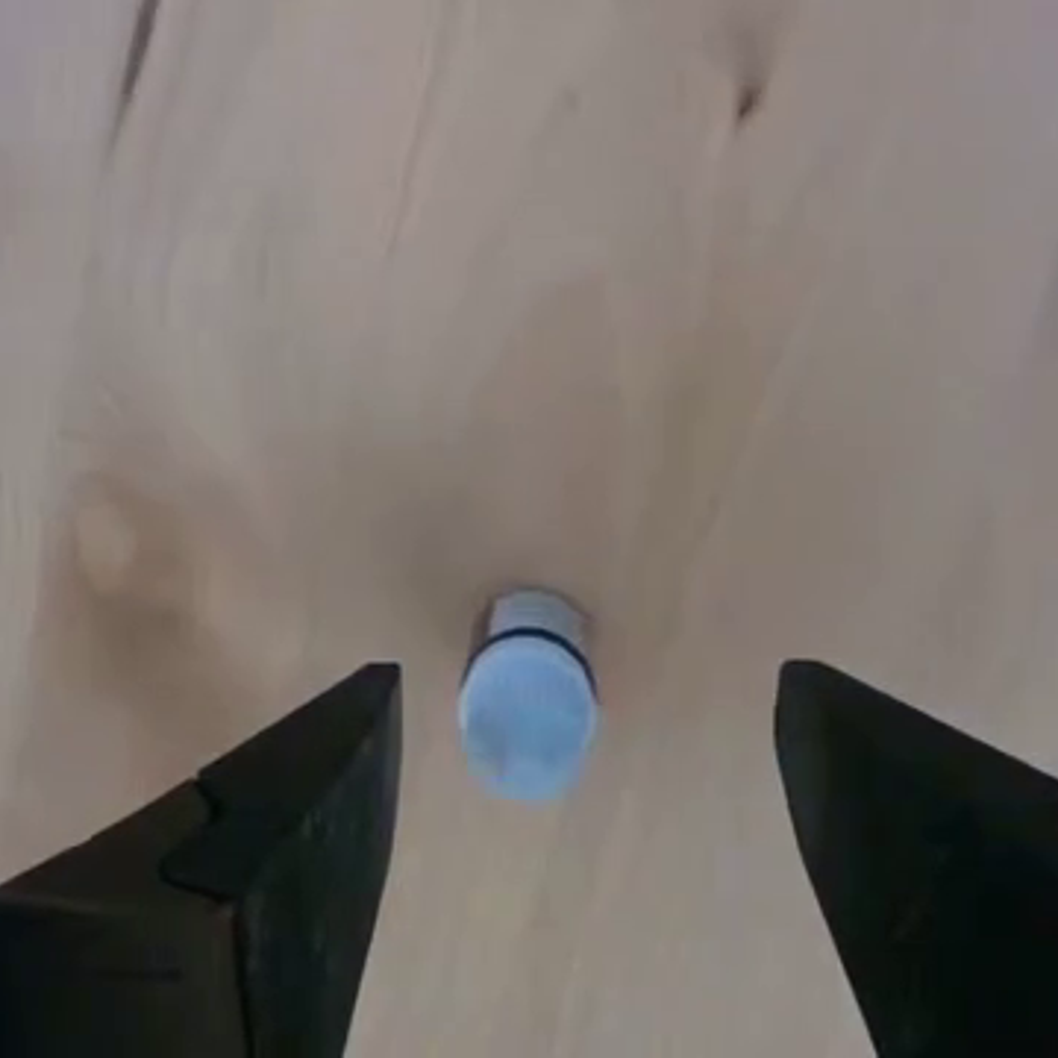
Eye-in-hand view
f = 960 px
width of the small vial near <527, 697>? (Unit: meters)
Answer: About 0.017 meters
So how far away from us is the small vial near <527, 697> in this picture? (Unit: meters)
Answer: About 0.118 meters
